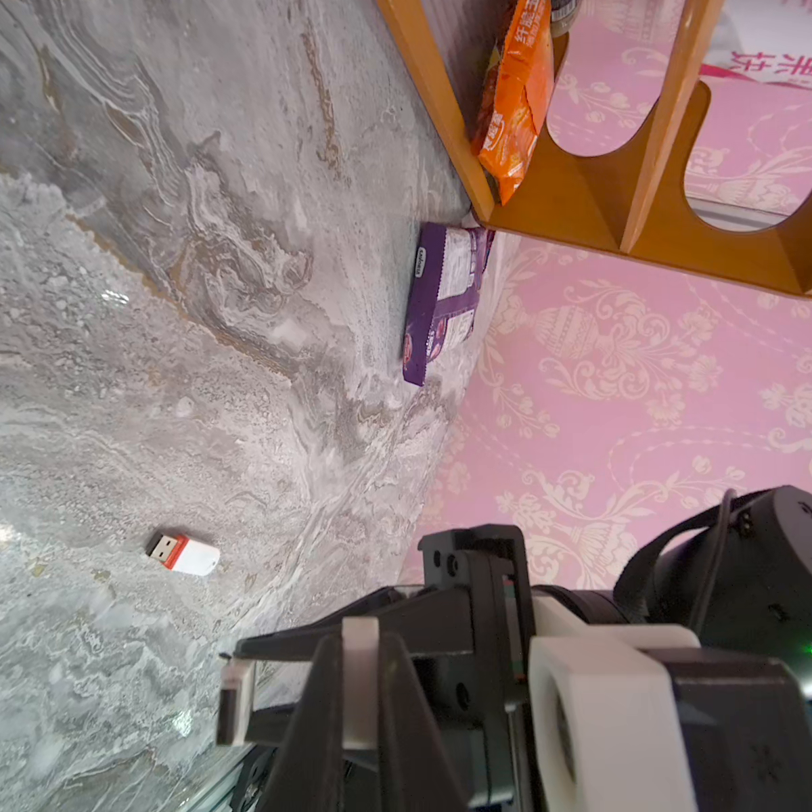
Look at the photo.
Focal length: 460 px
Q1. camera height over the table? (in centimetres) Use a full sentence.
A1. The camera is 16.6 centimetres above the table.

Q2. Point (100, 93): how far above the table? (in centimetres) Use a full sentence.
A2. Relative to the table, the height of point (100, 93) is 0.0 centimetres.

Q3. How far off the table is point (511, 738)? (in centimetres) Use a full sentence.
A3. Point (511, 738) is 18.3 centimetres above the table.

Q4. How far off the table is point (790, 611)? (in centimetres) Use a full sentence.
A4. Point (790, 611) is 25.0 centimetres above the table.

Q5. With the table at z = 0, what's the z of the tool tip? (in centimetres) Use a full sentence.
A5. To bring its tips level with the table, the hand must descend 14.4 centimetres.

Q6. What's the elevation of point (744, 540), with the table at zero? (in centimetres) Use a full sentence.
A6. Measured up from the table, point (744, 540) is at 23.3 centimetres.

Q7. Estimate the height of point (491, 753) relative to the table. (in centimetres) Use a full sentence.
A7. Measured up from the table, point (491, 753) is at 17.8 centimetres.

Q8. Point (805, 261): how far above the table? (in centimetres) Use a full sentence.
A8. Relative to the table, the height of point (805, 261) is 28.1 centimetres.

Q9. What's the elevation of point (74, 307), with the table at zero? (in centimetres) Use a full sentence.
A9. Point (74, 307) is 0.0 centimetres above the table.

